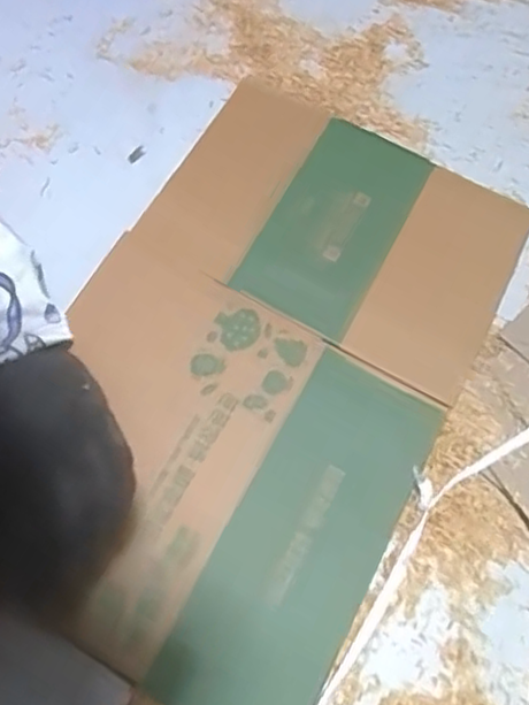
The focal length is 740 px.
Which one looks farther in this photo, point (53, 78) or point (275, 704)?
point (53, 78)

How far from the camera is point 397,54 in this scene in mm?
653

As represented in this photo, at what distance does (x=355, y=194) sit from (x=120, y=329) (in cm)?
21.4

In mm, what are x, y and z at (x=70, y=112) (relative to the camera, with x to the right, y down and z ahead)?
(-171, -211, 620)

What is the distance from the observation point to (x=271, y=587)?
1.693 ft

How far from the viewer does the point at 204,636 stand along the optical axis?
502 mm

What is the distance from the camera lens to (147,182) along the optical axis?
1.999 feet

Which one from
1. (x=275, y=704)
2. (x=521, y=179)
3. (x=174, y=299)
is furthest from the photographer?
(x=521, y=179)

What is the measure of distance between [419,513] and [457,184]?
25.5 cm

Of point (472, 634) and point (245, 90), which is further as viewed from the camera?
point (245, 90)

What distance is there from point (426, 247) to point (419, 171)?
0.07 meters

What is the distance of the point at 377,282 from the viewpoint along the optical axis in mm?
568

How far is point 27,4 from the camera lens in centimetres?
66.2

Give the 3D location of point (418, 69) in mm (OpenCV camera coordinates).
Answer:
(143, -262, 651)

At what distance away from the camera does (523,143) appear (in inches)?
24.87

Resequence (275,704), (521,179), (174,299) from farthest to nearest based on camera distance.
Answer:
1. (521,179)
2. (174,299)
3. (275,704)

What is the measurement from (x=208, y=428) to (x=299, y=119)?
0.27 meters

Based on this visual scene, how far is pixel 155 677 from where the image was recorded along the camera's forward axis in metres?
0.50

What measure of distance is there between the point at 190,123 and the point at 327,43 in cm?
15.5

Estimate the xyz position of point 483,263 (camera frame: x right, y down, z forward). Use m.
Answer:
(0.168, -0.070, 0.567)

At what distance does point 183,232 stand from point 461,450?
262 mm

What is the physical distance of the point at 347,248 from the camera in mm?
580
